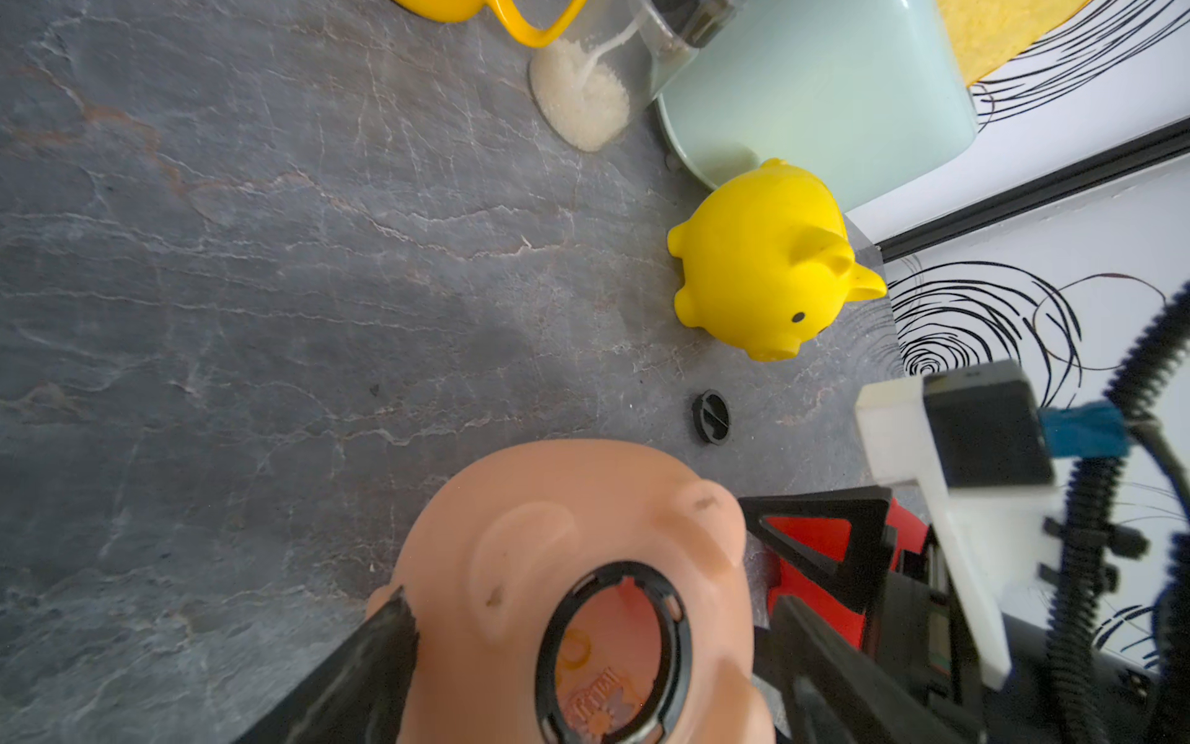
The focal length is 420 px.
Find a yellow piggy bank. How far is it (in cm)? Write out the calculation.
Position in the image: (770, 267)
Edge pixels: (712, 193), (810, 338)
Span in the image = √((810 − 712)² + (338 − 193)²) = 175 px
Actual span ≈ 10.9 cm
Distance = focal length × actual span / span in the image = 420 × 10.9 / 175 = 26.2 cm
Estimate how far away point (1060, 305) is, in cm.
58.2
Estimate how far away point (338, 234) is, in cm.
16.6
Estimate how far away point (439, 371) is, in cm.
18.2
